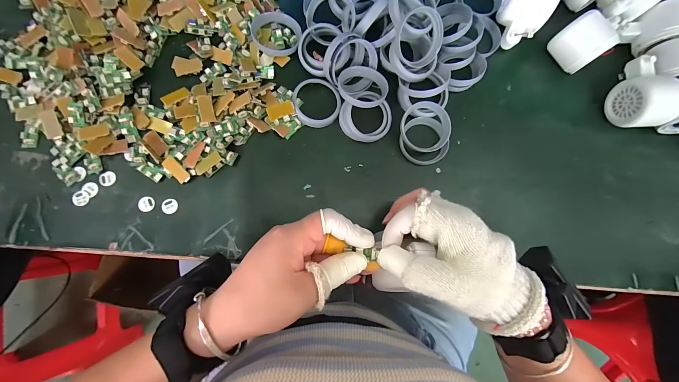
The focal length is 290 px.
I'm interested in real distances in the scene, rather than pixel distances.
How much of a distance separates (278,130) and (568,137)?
14.50 inches

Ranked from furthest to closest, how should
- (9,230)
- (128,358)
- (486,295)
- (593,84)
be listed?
(593,84), (9,230), (128,358), (486,295)

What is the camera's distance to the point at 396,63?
33.1cm

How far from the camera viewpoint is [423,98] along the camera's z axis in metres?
0.347

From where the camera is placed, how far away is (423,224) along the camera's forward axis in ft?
0.760

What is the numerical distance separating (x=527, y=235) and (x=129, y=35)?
54.2 centimetres

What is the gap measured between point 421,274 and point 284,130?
8.77 inches

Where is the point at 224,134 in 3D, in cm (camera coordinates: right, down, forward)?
(-13.1, -6.4, 33.0)

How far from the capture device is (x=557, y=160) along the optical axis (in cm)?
37.0

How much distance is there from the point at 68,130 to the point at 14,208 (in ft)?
0.329

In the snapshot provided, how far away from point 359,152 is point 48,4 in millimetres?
427

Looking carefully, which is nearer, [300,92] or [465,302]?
[465,302]

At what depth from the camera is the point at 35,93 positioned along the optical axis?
336 millimetres

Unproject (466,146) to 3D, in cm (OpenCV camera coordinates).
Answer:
(16.1, -5.6, 36.4)

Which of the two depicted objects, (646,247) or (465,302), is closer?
(465,302)

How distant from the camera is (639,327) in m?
0.664

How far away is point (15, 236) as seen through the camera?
308 millimetres

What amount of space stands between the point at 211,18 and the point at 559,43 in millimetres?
446

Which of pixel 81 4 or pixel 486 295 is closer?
pixel 486 295

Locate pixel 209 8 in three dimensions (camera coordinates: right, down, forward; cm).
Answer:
(-16.5, -23.2, 36.6)

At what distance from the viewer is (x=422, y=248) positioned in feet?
0.799

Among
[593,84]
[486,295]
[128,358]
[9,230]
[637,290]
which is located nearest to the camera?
[486,295]

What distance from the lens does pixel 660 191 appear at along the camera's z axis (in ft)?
1.196
